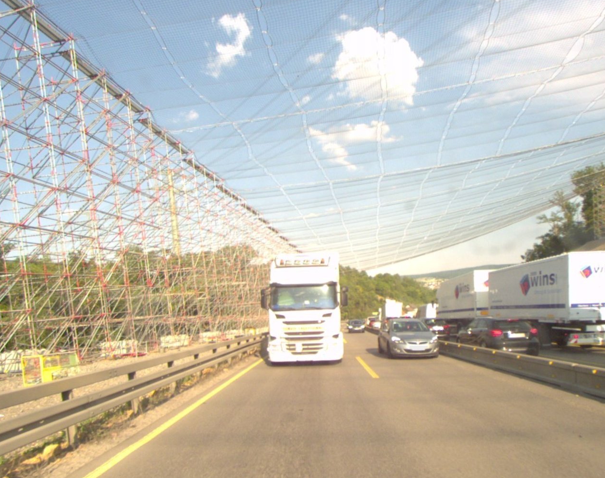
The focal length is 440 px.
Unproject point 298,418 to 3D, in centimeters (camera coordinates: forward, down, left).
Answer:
(695, 300, 6)

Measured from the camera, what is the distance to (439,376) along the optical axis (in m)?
11.2

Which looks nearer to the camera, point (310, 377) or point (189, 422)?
point (189, 422)

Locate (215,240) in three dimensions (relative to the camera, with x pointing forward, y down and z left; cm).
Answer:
(4695, 35, 903)

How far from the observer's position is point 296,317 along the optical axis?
13677 mm

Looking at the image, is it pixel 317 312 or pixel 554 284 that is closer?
pixel 317 312

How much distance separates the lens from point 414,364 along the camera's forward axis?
14.0 meters

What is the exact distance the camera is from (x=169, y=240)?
33.7 m

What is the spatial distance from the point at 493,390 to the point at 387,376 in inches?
129

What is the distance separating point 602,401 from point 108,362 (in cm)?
2099

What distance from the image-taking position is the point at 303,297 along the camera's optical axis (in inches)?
627

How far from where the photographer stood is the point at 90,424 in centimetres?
527

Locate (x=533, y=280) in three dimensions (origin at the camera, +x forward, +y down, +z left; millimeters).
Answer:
(17549, 1700, -9456)

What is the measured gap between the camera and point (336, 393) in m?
9.22

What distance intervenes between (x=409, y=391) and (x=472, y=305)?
1719 cm

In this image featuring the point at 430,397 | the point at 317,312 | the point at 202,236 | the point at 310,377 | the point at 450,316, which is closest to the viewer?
the point at 430,397

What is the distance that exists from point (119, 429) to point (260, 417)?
2264mm

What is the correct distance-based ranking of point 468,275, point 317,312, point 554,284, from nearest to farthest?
point 317,312 < point 554,284 < point 468,275

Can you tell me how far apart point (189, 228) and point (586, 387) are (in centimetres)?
3235

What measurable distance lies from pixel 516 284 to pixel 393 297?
54.3 m

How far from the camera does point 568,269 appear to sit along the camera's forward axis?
15141 mm

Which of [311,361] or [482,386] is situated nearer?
[482,386]

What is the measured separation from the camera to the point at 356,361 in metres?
15.9
